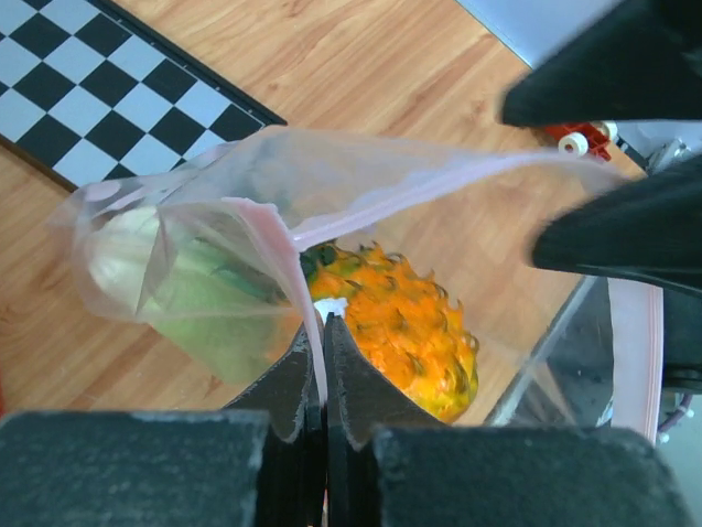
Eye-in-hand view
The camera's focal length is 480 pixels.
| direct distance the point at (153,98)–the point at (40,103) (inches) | 3.5 |
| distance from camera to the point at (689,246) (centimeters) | 11.4 |
